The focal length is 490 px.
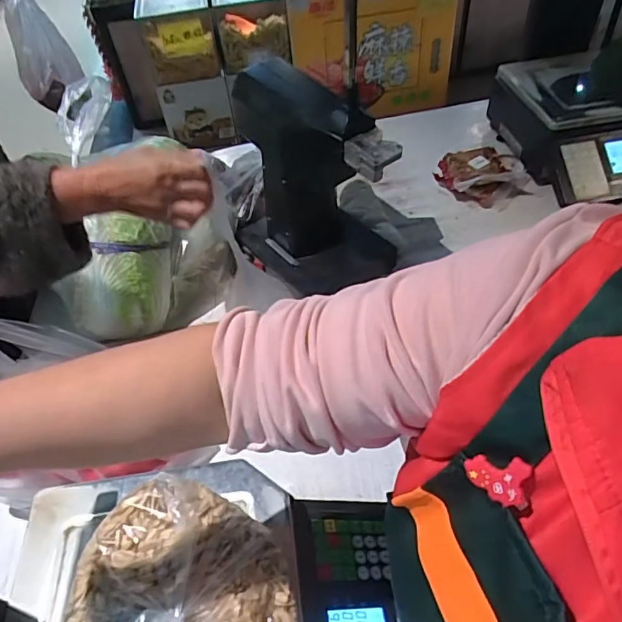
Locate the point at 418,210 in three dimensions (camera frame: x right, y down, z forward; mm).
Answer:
(226, -211, 1035)

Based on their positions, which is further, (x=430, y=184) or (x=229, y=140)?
(x=229, y=140)

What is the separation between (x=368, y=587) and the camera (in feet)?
1.784

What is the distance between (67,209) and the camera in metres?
0.555

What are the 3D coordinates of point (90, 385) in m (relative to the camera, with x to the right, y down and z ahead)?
(-0.142, 0.048, 0.319)

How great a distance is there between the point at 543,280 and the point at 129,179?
435 mm

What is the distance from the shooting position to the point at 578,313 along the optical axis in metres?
0.232

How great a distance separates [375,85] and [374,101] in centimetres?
13.0

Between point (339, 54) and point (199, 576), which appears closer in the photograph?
point (199, 576)

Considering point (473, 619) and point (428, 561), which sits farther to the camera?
point (428, 561)

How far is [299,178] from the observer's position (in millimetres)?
785

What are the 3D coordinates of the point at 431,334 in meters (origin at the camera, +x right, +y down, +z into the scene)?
(0.067, 0.013, 0.275)

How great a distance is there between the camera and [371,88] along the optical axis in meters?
2.254

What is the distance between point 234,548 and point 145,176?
1.264 feet

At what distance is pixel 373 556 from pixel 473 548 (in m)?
0.338

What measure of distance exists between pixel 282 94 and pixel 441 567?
0.637 metres

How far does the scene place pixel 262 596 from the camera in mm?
451

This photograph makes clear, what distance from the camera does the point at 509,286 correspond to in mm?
247

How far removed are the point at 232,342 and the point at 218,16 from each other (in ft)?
6.571

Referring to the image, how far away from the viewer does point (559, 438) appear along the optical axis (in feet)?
0.701

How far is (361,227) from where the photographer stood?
96.1 cm

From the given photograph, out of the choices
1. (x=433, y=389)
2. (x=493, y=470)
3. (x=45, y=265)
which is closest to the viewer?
(x=493, y=470)

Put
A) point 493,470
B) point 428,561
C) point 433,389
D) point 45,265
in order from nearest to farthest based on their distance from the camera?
point 493,470
point 433,389
point 428,561
point 45,265
